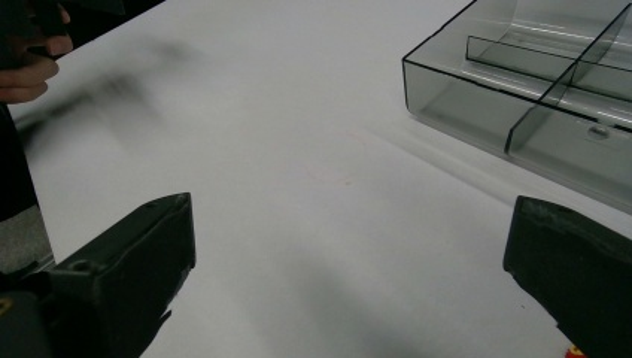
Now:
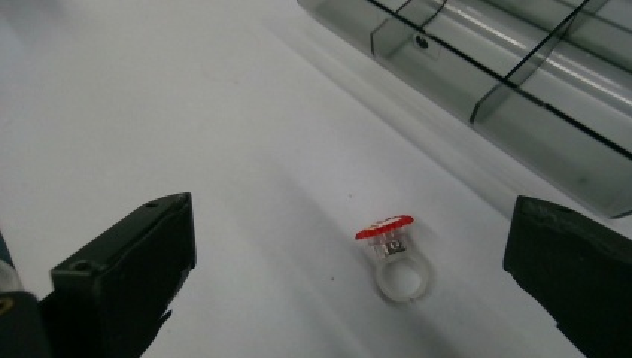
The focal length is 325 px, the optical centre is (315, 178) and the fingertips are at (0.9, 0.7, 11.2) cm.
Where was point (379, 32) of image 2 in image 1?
[521, 124]
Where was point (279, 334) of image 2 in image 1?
out of view
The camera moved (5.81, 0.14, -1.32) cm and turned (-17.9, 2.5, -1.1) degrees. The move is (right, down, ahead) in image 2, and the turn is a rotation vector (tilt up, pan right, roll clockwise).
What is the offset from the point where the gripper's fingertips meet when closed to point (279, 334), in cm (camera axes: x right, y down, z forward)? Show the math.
In image 1: out of view, so can't triangulate
Depth by eye ≈ 13.6 cm
Right of the camera = (x − centre x) × depth / focal length = (279 − 315) × 13.6 / 325 = -1.5 cm
Down from the camera = (y − centre y) × depth / focal length = (334 − 178) × 13.6 / 325 = 6.5 cm
Offset = (right, down, depth) − fingertips = (-1.5, 6.5, 13.6) − (0.9, 0.7, 11.2) = (-2.4, 5.8, 2.4) cm
Between the fingers? no
